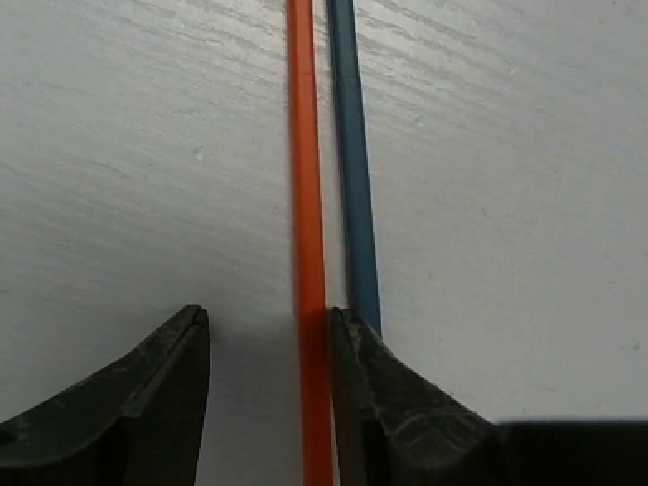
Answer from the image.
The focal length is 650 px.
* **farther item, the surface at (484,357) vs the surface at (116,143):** surface at (484,357)
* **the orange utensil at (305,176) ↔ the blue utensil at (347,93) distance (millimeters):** 20
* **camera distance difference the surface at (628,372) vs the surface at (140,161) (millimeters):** 27
